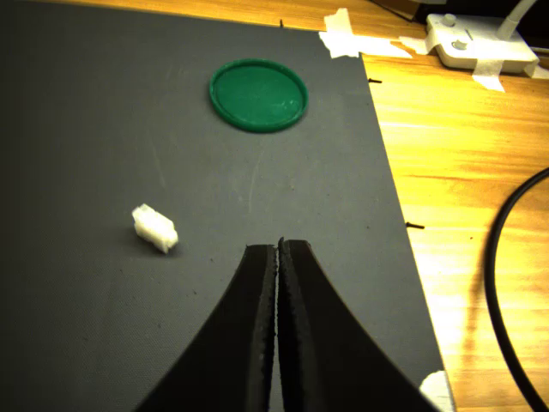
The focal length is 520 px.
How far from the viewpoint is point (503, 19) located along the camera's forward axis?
1.642 ft

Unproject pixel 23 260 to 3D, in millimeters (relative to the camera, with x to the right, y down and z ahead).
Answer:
(-151, 33, 317)

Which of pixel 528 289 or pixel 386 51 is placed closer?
pixel 528 289

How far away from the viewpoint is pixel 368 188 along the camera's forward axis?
1.217ft

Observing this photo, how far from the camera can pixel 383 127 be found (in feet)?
1.348

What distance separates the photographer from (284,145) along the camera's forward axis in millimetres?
391

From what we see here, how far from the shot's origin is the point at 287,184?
1.211 feet

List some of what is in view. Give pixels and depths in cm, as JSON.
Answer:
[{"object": "dark-green lid", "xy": [258, 94], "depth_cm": 42.1}, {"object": "tiny white terminal", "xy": [153, 229], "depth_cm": 30.4}]

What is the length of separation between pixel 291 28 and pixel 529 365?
336mm

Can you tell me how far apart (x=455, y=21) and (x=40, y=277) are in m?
0.416

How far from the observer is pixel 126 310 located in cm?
30.1

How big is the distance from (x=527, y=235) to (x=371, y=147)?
4.87 inches

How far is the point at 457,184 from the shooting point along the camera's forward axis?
1.242ft

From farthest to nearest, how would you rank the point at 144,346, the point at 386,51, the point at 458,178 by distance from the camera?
the point at 386,51
the point at 458,178
the point at 144,346

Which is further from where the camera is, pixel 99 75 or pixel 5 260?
pixel 99 75

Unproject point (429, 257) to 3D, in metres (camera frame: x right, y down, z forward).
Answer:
(0.099, 0.033, 0.336)

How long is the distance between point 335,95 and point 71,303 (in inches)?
10.12

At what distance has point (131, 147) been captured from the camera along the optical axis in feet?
1.251
